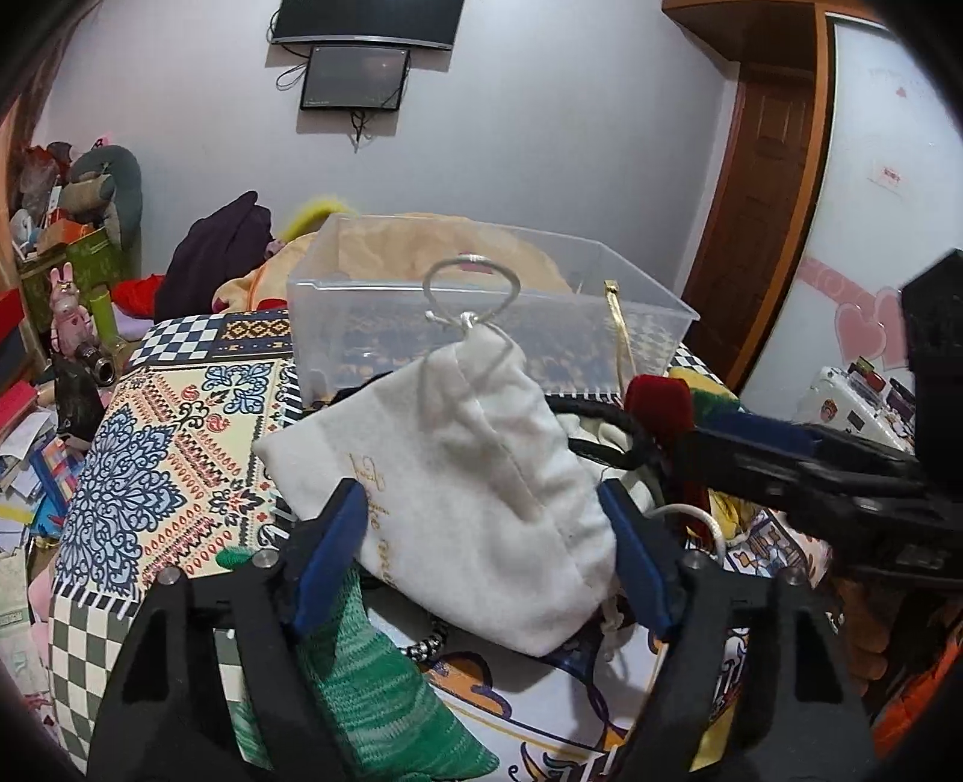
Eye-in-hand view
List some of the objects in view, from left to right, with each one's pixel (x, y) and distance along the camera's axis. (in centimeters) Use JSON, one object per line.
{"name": "dark purple cloth", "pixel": [231, 242], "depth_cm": 65.2}
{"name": "clear plastic bin", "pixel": [346, 332], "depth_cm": 17.9}

